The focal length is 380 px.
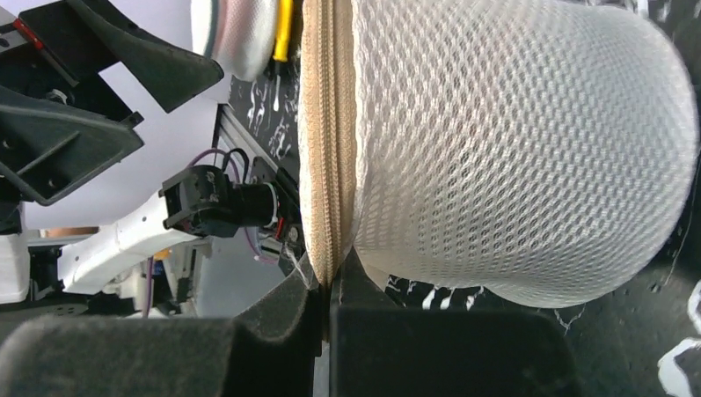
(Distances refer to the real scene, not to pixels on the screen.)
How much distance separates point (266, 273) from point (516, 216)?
52.5 cm

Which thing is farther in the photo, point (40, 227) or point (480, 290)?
point (40, 227)

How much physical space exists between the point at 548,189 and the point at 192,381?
13.0 centimetres

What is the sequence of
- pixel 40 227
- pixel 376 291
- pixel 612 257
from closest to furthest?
1. pixel 376 291
2. pixel 612 257
3. pixel 40 227

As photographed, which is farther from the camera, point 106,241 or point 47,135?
point 106,241

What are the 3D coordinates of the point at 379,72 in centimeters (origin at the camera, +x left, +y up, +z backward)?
(-0.8, 3.6, -10.9)

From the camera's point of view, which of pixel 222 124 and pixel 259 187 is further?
pixel 222 124

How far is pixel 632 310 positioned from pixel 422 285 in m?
0.158

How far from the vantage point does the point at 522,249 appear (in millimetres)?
141

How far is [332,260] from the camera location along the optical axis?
0.104m

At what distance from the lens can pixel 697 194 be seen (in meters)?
0.184

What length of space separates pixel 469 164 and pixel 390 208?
0.094 ft

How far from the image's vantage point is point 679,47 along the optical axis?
189mm

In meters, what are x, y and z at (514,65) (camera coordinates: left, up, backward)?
(-0.054, 0.043, -0.125)

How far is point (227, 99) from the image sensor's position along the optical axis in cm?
73.3

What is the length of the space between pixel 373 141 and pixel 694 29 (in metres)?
0.188

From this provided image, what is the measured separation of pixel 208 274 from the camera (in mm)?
878

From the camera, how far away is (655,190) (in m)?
0.140

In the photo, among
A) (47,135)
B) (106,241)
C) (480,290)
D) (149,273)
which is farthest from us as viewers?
(149,273)

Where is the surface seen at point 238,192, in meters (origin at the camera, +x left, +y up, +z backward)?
(0.149, 0.008, -0.509)

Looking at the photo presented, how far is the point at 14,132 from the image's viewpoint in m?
0.220

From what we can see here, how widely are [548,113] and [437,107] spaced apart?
0.040m

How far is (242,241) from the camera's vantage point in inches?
27.26
